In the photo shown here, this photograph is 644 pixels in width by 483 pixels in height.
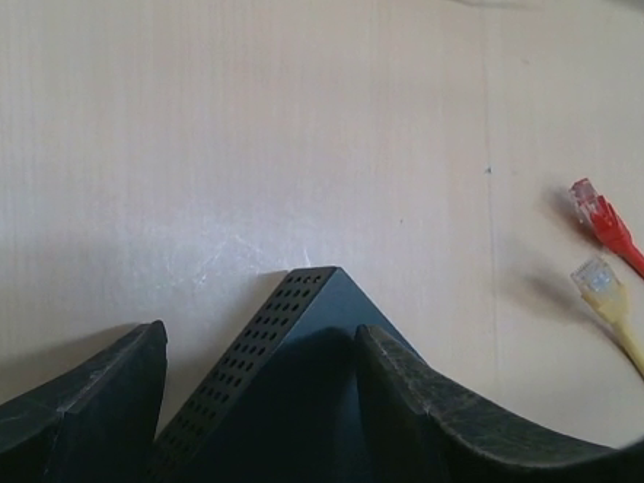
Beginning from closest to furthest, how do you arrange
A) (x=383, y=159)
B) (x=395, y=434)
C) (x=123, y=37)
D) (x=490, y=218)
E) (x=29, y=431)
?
(x=29, y=431) → (x=395, y=434) → (x=123, y=37) → (x=383, y=159) → (x=490, y=218)

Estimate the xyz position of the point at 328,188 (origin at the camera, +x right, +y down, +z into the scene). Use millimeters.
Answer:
(2, -16, 183)

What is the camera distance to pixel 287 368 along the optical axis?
13.7 centimetres

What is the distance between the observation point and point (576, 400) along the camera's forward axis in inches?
9.42

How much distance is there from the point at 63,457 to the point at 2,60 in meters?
0.102

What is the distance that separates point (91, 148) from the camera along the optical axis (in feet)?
0.473

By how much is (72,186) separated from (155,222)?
0.023 metres

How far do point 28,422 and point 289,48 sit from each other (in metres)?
0.136

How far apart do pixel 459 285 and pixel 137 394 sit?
128mm

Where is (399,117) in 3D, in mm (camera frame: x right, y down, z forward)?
(26, -42, 202)

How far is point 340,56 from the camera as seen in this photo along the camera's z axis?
19.0 centimetres

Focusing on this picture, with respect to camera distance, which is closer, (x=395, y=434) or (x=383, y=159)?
(x=395, y=434)

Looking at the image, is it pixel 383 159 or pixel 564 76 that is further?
pixel 564 76

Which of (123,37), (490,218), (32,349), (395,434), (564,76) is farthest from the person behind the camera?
(564,76)

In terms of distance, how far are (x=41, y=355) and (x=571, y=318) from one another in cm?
20.4

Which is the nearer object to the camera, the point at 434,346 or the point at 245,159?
the point at 245,159

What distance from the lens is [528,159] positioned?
0.236 metres

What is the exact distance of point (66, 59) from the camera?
0.470ft

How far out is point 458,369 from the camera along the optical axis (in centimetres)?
20.5

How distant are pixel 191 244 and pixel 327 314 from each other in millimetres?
43

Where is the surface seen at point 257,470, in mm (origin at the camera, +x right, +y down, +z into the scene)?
(-15, 53, 130)

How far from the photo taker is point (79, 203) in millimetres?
141

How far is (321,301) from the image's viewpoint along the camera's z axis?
145mm
